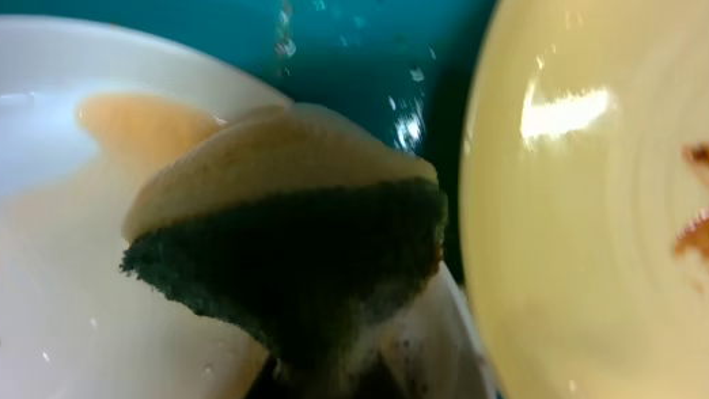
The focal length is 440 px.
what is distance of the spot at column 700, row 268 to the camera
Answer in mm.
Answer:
111mm
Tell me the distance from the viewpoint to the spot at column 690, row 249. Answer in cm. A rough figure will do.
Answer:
11cm
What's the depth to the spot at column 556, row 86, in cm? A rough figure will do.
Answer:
10cm
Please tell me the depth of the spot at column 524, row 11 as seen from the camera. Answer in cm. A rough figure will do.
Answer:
10cm
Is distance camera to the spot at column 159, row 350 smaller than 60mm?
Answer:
no
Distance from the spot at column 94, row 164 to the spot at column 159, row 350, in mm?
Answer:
47mm
